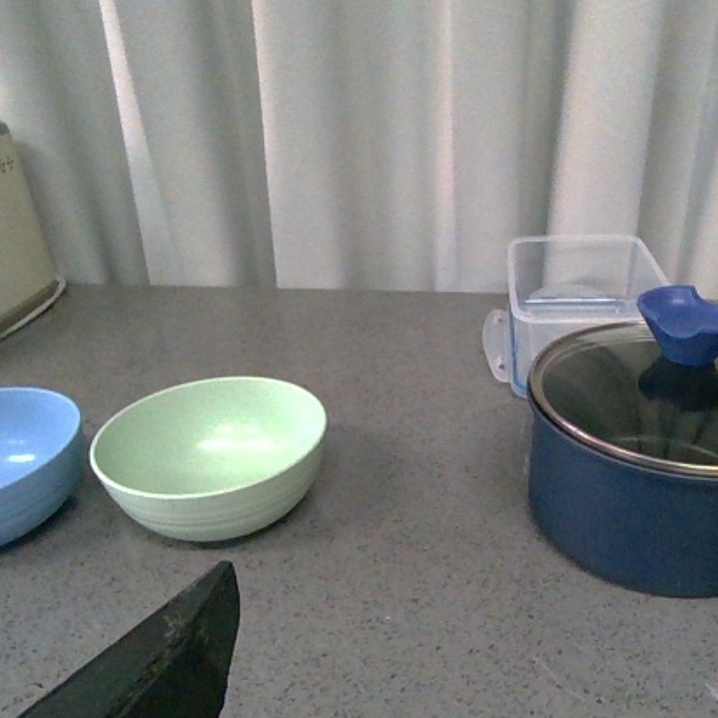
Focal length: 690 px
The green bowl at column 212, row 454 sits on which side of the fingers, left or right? Left.
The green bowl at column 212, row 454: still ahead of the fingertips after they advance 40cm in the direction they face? No.
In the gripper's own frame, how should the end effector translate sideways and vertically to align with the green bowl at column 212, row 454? 17.0cm left / 17.9cm down.
